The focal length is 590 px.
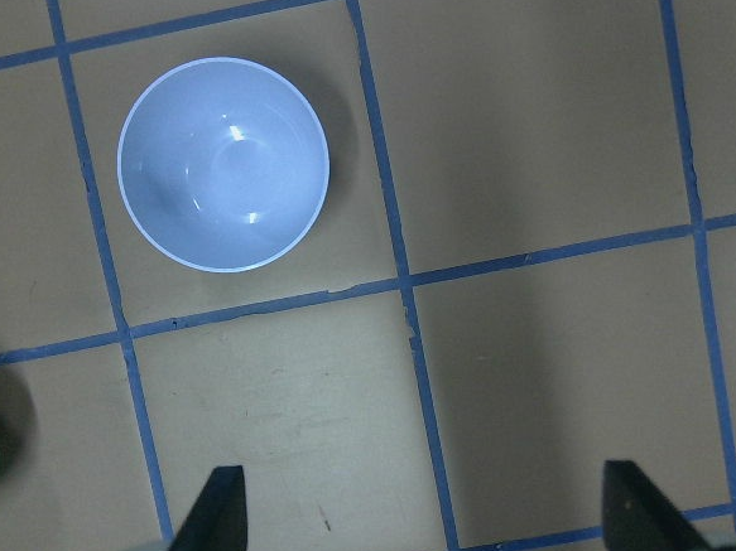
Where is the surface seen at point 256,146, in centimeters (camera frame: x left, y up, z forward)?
(8.9, 10.3, 46.7)

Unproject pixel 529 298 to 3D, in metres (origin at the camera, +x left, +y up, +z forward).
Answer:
(-0.133, -0.019, 0.482)

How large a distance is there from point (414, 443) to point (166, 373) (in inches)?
8.62

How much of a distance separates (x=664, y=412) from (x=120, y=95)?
52.1cm

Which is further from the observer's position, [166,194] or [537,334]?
[537,334]

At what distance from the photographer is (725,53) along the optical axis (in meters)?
0.458

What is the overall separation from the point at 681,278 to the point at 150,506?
0.487 metres

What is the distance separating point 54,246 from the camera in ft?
1.624

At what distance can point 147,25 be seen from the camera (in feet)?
1.562

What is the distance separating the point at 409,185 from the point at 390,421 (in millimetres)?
199

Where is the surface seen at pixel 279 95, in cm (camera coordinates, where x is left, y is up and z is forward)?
(6.4, 13.0, 42.2)

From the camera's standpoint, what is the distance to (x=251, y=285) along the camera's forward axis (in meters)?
0.491

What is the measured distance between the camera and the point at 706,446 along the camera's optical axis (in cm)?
48.6

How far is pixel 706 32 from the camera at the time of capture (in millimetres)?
457

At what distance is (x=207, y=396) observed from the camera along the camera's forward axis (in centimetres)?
50.1

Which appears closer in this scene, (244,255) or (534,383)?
(244,255)

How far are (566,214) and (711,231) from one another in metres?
0.118

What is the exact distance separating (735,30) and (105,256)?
543 mm

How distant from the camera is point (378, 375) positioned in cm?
49.3

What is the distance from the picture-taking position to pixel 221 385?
0.500 meters
